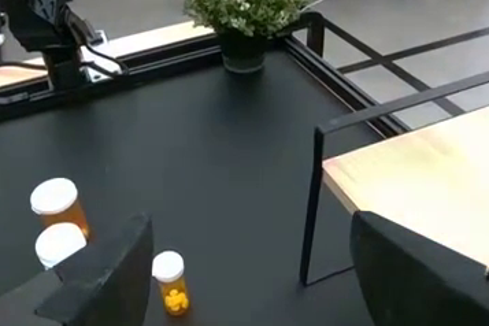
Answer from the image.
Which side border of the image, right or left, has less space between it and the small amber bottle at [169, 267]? left
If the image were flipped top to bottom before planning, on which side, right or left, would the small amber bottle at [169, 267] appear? left
